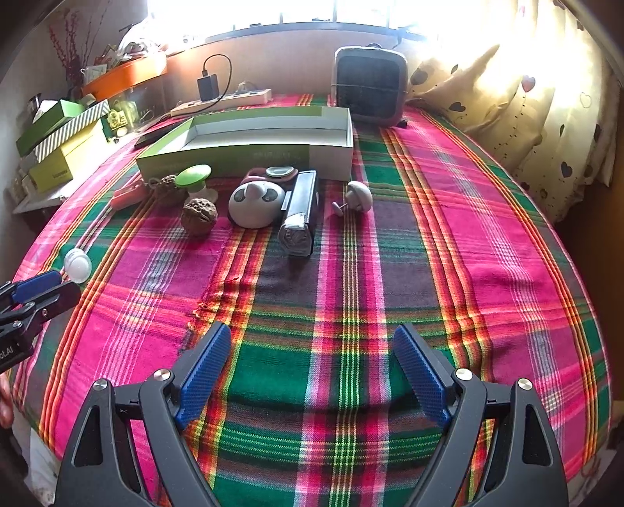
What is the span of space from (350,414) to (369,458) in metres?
0.024

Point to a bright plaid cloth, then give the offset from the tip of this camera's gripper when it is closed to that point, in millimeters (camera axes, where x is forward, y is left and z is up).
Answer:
(449, 242), offset (34, -106, 51)

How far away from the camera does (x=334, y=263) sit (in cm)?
15.1

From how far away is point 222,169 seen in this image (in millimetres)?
213

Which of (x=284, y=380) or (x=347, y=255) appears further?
(x=347, y=255)

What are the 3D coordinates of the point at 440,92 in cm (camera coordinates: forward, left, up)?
(40.5, -31.1, 40.5)

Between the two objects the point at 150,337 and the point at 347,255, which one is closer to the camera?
the point at 150,337

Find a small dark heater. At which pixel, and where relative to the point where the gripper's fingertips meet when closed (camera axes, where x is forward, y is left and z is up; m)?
(369, 85), offset (0.148, -0.087, 0.298)

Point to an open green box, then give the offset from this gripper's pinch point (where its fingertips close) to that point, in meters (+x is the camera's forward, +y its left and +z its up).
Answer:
[250,144], offset (0.061, 0.054, 0.140)

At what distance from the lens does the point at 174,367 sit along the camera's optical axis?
0.071m

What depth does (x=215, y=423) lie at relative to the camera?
8.9 cm

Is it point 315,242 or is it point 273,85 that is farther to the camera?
point 273,85

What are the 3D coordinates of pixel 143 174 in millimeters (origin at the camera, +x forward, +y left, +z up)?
(218, 195, 103)

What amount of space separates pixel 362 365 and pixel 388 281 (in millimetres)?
56

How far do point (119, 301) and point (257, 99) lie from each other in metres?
0.494

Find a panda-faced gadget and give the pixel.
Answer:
[256,203]

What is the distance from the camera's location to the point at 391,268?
148 millimetres

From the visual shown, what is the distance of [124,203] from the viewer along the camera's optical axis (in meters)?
0.199

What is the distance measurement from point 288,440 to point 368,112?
15.49 inches

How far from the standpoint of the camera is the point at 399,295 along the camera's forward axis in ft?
0.444

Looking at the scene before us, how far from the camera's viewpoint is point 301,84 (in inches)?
20.50
